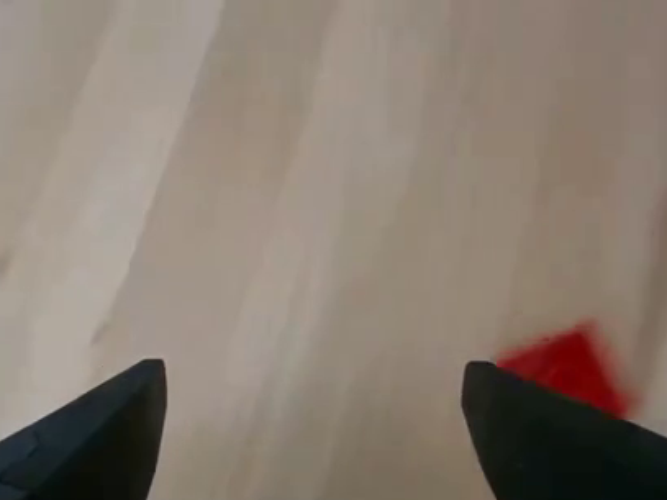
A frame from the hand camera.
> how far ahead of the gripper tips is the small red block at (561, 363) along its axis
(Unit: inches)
Approximately 2.2in.
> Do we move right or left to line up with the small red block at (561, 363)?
From what I can see, right.
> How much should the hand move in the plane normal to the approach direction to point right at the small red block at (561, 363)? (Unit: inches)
You'd move 3.4in right and 0.9in down.
